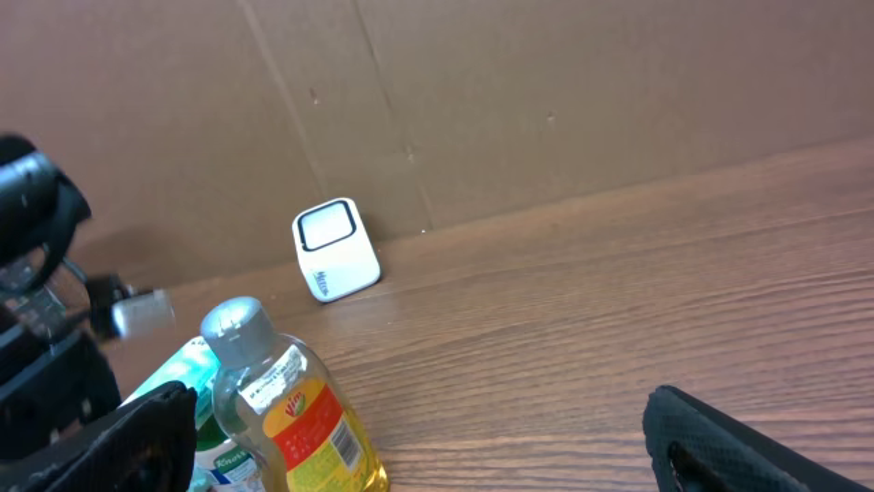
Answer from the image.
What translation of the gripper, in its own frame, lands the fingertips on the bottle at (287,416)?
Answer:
left by 7.6 cm / down by 10.4 cm / forward by 9.8 cm
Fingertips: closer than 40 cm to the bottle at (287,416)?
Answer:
yes
